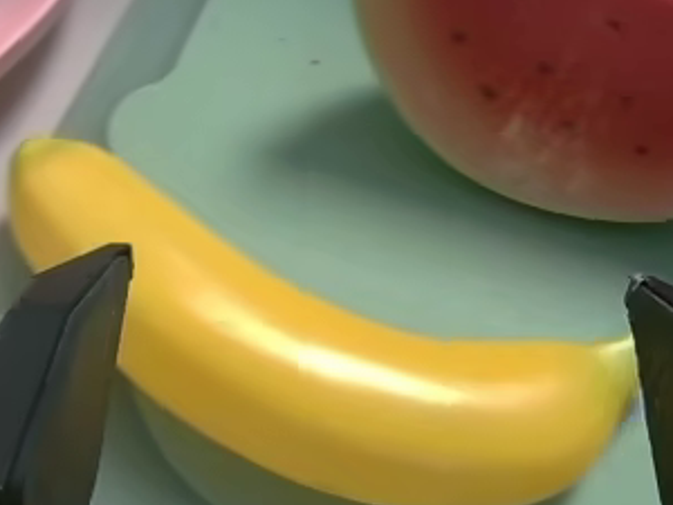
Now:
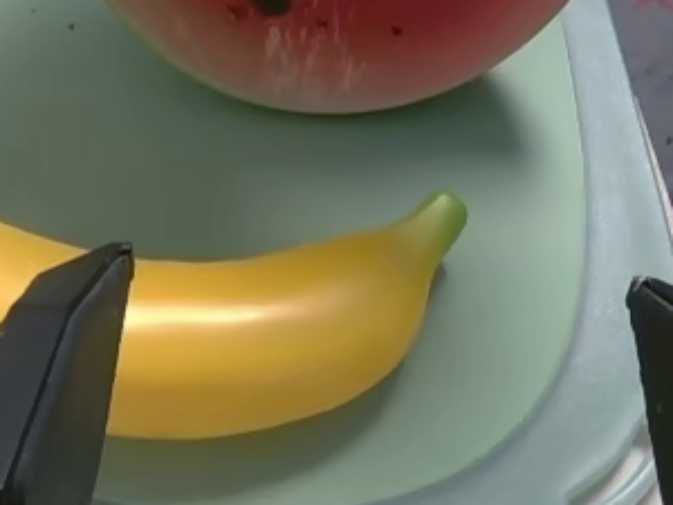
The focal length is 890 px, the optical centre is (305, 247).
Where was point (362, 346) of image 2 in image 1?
[543, 460]
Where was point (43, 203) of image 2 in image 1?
[253, 226]
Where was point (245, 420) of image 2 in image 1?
[411, 500]
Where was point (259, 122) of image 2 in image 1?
[474, 201]
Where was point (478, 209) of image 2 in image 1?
out of view
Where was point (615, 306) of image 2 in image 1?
out of view
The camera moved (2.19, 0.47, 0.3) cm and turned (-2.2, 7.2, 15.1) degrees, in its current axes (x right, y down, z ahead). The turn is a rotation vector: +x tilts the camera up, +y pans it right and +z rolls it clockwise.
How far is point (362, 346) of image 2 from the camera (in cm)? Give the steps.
Match in image 1: (543, 460)
Lens distortion: small
With the camera's turn undone = (543, 460) rotated by (2.2, -7.2, -15.1) degrees = (467, 367)
Parallax in x = 467 - 362 = 105 px
Pixels from centre = 467 - 305 = 162 px
Depth = (focal length * move right - pixels from centre * move ahead) / parallax = (890 * 2.19 - 162 * 0.3) / 105 = (1949.1 - 48.6) / 105 = 1900.5 / 105 = 18.1 cm
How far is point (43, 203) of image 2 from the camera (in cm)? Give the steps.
Match in image 1: (253, 226)
Lens distortion: small
With the camera's turn undone = (253, 226) rotated by (2.2, -7.2, -15.1) degrees = (132, 221)
Parallax in x = 132 - 43 = 89 px
Pixels from centre = 132 - 305 = -173 px
Depth = (focal length * move right - pixels from centre * move ahead) / parallax = (890 * 2.19 - (-173) * 0.3) / 89 = (1949.1 - (-51.9)) / 89 = 2001 / 89 = 22.5 cm
